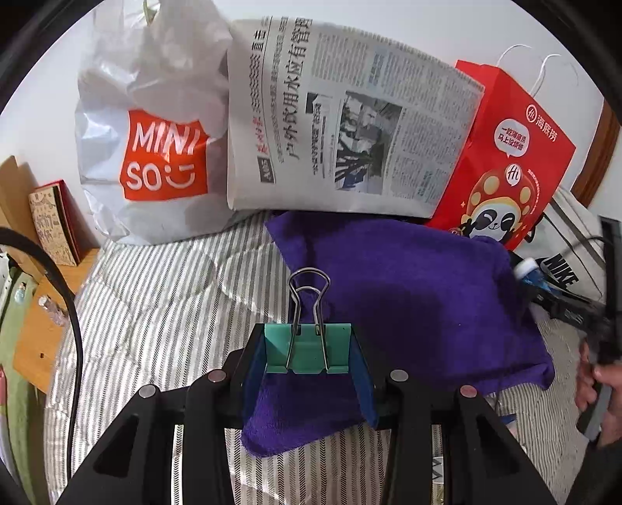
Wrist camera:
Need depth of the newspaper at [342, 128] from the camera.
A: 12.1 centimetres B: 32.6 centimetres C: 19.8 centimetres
C

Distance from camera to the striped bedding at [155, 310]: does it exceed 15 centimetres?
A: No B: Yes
B

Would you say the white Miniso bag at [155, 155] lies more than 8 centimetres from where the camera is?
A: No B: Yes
B

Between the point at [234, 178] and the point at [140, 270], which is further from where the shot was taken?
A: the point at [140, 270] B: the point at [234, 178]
A

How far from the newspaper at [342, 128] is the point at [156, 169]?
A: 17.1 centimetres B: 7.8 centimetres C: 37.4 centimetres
A

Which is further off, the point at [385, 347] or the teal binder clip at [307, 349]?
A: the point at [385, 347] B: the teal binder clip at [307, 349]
A

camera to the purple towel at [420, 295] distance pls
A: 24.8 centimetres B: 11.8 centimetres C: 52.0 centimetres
A

